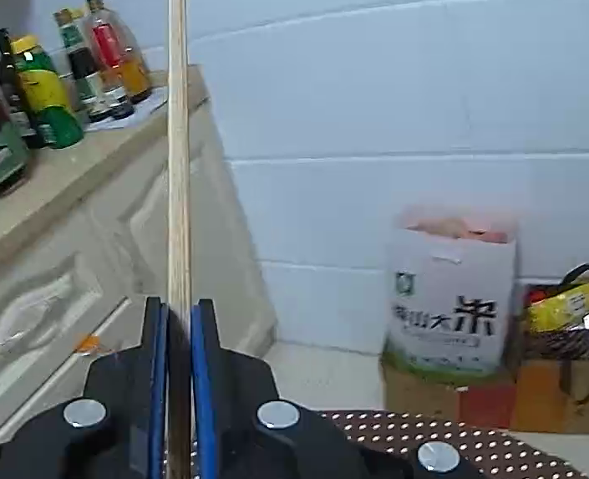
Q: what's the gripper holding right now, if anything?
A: it's holding a long, thin wooden stick that looks like a chopstick.
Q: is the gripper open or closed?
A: nearly closed
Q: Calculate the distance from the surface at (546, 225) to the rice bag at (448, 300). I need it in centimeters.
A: About 25.0 cm apart.
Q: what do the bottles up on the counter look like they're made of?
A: most of them look like they're made of glass.
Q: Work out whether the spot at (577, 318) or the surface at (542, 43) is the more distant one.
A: The spot at (577, 318), it's more distant.
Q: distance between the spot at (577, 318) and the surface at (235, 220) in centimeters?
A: Close to 79.0 cm.
